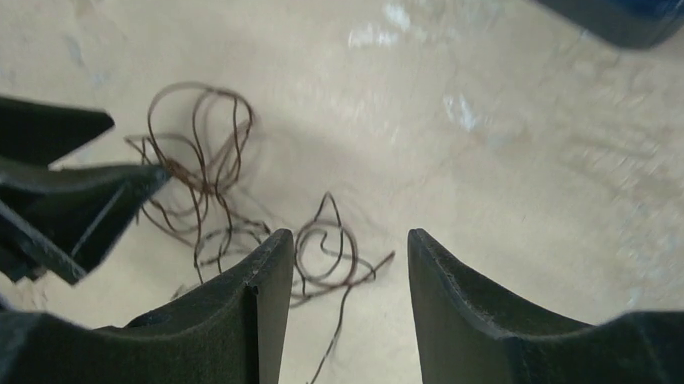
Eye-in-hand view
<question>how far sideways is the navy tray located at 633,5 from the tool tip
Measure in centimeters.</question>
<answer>The off-center distance of the navy tray located at 633,5 from the gripper centerline is 11.1 centimeters to the right.</answer>
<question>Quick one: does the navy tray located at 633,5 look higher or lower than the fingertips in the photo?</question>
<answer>The navy tray located at 633,5 is higher in the photo.</answer>
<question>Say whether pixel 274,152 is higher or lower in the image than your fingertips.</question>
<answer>In the image, pixel 274,152 appears higher than the fingertips.</answer>
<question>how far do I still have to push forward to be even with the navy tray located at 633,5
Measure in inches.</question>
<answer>Along where the gripper points, the separation between its tips and the navy tray located at 633,5 is 3.2 inches.</answer>
